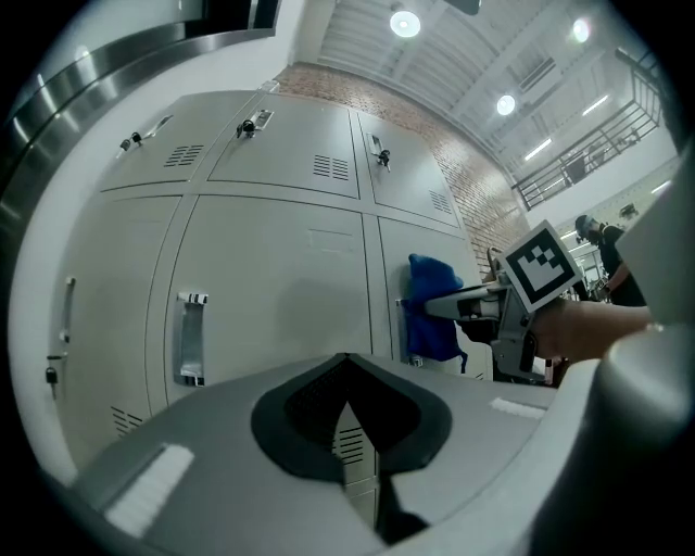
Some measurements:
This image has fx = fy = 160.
Not the pixel distance, the real one: how far is the spot at pixel (236, 229) from the spot at pixel (303, 307)? (Unit: centimeters)
Answer:
Approximately 14.0 cm
Camera distance of the spot at pixel (476, 151)? (Unit: centimeters)
Answer:
Approximately 305.2 cm
Where in the image can you see the cloth? Not visible? Then just say "n/a".
Answer:
(437, 337)
